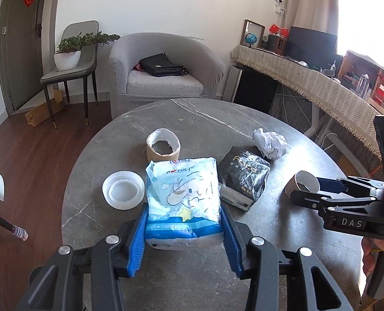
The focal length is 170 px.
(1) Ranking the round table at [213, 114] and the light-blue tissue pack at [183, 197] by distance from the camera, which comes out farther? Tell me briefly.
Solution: Probably the round table.
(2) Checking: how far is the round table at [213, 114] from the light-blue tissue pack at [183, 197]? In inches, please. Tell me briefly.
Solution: 9.8 in or so.
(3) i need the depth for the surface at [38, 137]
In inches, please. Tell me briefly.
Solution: Looks like 35.8 in.
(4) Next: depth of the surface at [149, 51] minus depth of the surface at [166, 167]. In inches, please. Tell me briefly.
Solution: Depth difference is 41.1 in.
